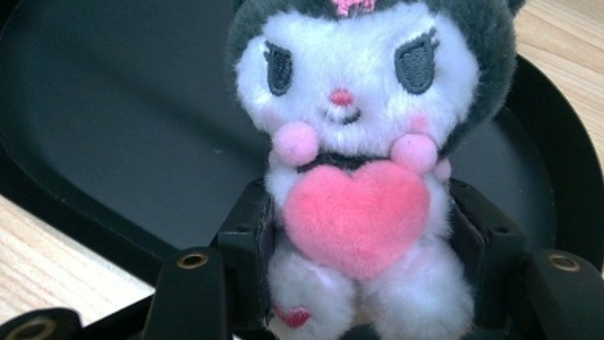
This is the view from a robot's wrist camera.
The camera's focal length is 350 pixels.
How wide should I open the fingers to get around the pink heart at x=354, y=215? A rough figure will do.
Just about 24 mm.
